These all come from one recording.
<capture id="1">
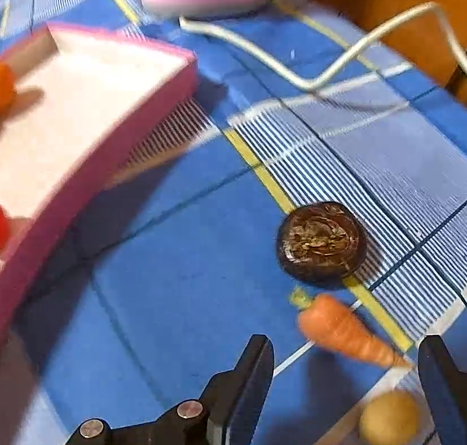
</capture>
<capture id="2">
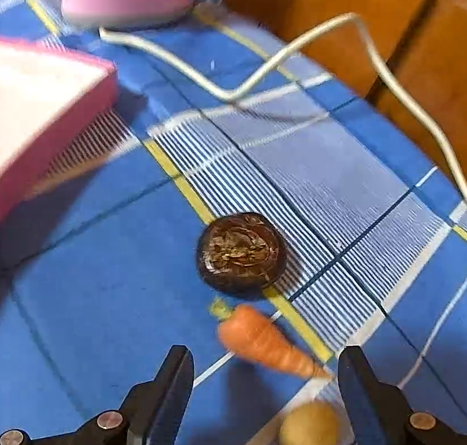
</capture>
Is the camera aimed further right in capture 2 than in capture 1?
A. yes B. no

A

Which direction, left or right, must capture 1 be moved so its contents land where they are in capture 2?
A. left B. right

A

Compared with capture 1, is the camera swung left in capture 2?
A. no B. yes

A

